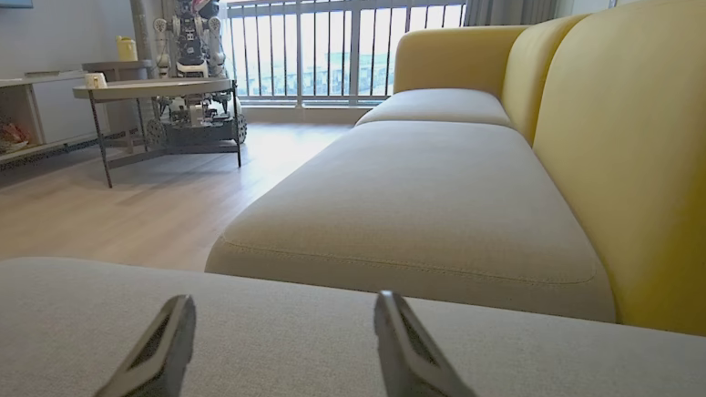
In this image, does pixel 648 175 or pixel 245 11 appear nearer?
pixel 648 175

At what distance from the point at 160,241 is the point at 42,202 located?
0.878 meters

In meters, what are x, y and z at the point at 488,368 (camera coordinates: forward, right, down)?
(0.328, 0.097, 0.122)

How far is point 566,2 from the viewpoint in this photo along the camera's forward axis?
3097mm

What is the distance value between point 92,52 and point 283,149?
159.4cm

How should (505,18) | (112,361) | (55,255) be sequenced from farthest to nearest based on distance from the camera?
(505,18)
(55,255)
(112,361)

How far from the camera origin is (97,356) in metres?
0.310

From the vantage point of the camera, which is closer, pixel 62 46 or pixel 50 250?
pixel 50 250

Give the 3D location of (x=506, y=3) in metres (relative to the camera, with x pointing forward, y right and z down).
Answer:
(3.519, 1.031, -1.320)

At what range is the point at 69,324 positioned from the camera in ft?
1.166

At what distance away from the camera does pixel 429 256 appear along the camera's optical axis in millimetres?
616

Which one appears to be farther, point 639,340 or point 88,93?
point 88,93

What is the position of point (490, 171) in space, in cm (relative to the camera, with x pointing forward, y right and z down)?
(97.5, 26.9, -4.8)

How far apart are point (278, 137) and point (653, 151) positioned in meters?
2.981

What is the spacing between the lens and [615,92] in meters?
0.832

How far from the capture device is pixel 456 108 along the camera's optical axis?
1.908m

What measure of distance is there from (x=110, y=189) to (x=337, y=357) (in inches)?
84.01

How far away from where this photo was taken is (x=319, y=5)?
4.005m

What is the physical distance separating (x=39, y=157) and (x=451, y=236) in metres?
3.067

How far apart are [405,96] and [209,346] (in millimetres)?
2169

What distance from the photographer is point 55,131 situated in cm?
242.0

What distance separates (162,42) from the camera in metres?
2.905

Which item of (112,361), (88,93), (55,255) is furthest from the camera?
(88,93)
